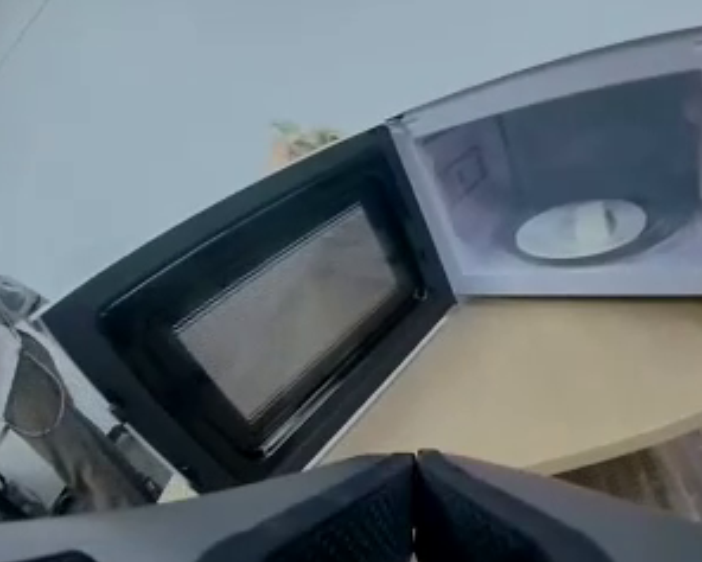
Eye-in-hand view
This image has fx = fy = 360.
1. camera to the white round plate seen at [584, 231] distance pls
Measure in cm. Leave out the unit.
33.4
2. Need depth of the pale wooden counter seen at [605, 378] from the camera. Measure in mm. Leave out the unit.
247
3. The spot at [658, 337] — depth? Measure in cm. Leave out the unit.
24.5
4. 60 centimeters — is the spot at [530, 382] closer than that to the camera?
Yes
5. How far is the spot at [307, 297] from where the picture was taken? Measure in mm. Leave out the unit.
330
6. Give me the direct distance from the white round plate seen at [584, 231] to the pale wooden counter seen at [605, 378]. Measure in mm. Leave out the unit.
169
